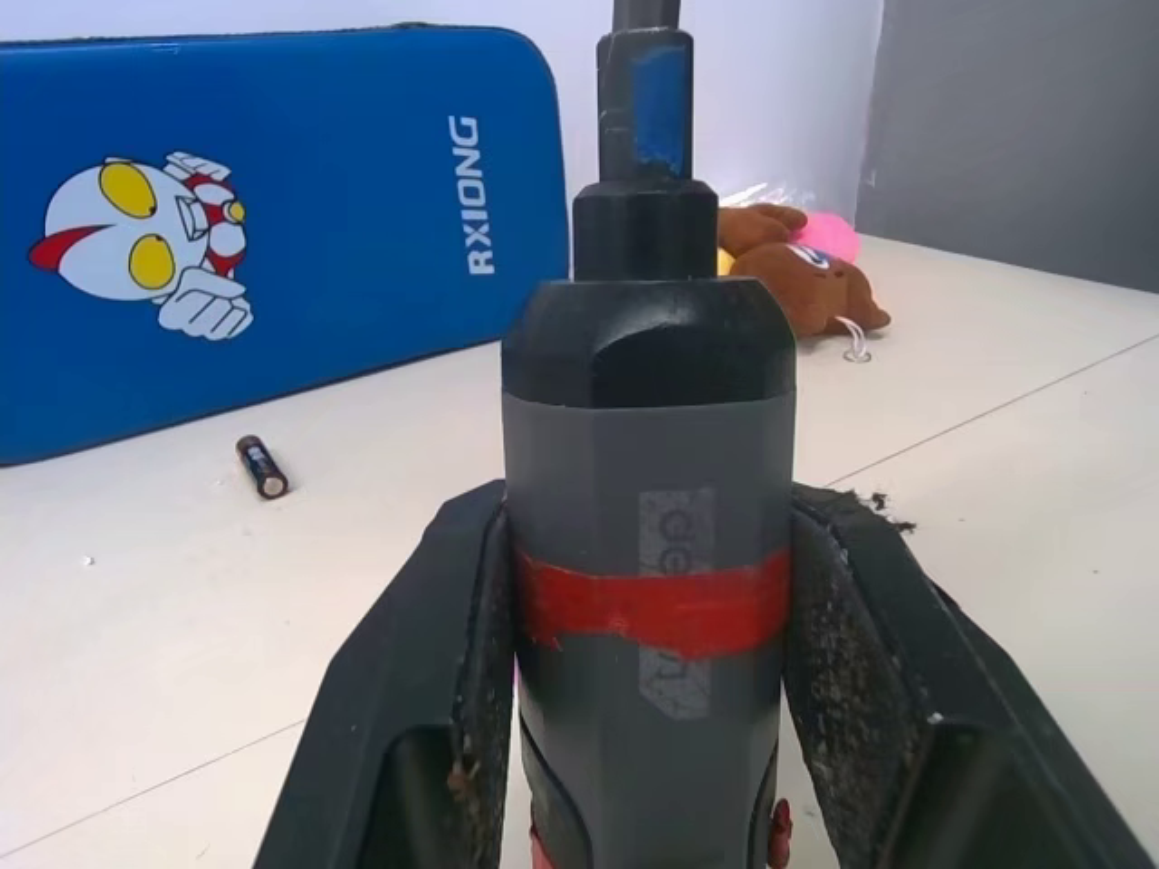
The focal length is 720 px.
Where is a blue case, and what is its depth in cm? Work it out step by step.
Position in the image: (247, 218)
Endpoints: (269, 34), (286, 392)
Size in pixels = sqrt((286 - 269)^2 + (392 - 34)^2) = 358 px
Physical size: about 18.3 cm
Depth = focal length * physical size / size in pixels = 720 * 18.3 / 358 = 36.8 cm
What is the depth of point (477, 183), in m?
0.424
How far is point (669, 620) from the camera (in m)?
0.075
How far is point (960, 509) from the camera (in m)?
0.287
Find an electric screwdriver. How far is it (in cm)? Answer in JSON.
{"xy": [649, 372], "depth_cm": 7.2}
